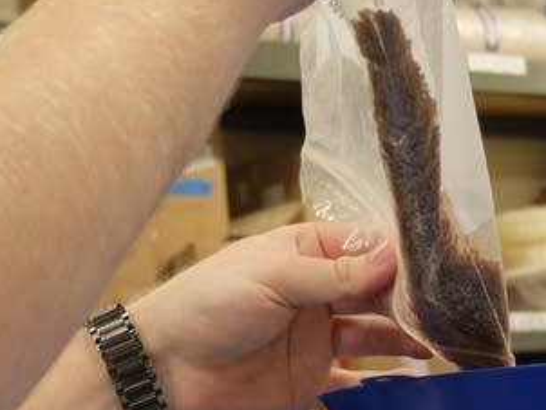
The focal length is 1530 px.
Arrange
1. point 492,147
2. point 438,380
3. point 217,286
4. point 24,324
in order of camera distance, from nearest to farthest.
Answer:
point 24,324, point 438,380, point 217,286, point 492,147

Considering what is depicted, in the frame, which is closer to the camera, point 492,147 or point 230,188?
point 230,188

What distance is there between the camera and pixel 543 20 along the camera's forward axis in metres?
2.95

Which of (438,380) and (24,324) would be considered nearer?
(24,324)

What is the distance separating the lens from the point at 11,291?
500 mm

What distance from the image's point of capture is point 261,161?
8.96ft

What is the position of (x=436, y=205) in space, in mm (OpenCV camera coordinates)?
(94, 0, 886)

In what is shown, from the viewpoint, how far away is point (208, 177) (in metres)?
2.42

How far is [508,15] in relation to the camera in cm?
290

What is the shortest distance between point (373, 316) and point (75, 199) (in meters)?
0.56

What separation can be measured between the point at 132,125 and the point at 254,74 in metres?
1.95

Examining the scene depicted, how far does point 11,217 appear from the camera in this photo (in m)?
0.50

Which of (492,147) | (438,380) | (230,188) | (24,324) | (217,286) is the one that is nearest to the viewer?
(24,324)

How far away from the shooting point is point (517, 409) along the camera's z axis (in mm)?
834

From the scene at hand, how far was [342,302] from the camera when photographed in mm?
1028

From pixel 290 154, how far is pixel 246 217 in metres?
0.13

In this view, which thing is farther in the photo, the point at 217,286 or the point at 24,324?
the point at 217,286

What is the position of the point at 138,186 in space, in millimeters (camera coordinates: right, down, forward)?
(-48, -6, 548)

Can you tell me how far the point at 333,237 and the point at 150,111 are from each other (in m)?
0.48

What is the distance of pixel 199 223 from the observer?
238 centimetres

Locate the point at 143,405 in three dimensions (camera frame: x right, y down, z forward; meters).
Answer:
(-0.09, 0.14, 1.05)

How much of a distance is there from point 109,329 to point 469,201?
0.30 m
